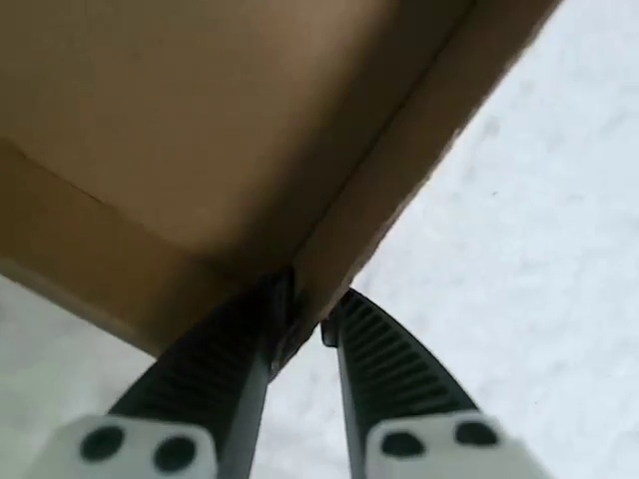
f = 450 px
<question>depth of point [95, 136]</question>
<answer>It's 5.9in away.</answer>
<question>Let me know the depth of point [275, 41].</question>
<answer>The depth is 5.7in.</answer>
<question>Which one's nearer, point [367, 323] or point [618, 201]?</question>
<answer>Point [367, 323] sits closer.</answer>
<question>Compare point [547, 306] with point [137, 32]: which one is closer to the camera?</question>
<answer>Should be point [137, 32].</answer>
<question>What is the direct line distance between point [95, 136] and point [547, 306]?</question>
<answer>Best guess: 6.7in.</answer>
